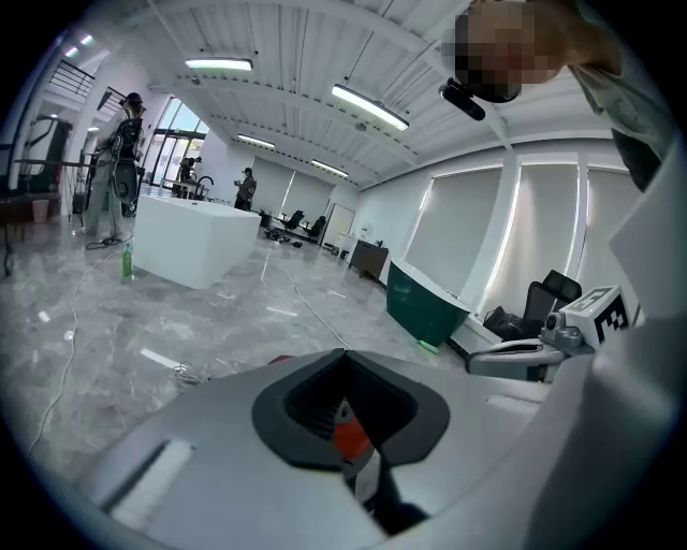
Operator: For this image, determine the depth of pixel (398, 214). Report lengths in feet.
Robot: about 11.9 feet
Operator: For this image, determine the depth of pixel (420, 144). Report lengths in feet.
Robot: about 8.1 feet
Operator: What's the camera's distance to pixel (295, 155), in feet?
Robot: about 14.7 feet
Operator: how far away is pixel (293, 222) from the camera in this shot
Report lengths in feet.
Robot: about 18.5 feet
